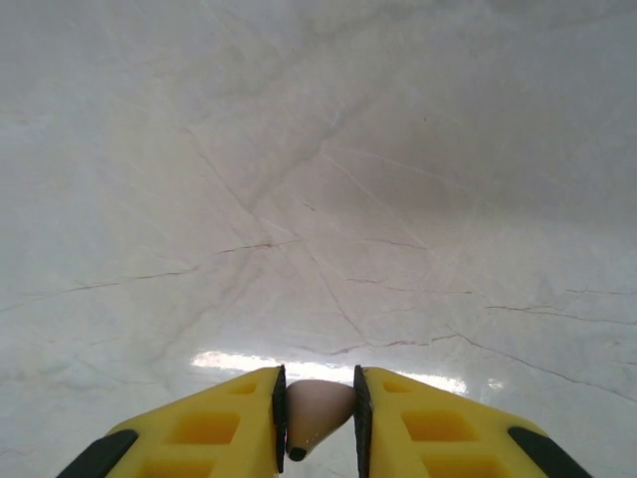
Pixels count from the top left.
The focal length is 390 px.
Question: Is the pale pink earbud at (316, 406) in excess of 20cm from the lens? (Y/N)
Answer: N

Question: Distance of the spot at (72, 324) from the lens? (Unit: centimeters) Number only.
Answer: 19.3

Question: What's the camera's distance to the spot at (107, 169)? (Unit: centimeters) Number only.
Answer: 17.2

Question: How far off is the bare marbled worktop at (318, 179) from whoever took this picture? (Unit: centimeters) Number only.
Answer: 15.3

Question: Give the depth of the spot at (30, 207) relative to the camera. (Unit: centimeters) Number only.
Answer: 18.5

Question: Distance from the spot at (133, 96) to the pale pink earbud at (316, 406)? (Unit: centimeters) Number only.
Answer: 14.5

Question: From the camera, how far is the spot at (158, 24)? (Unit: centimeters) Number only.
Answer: 15.6

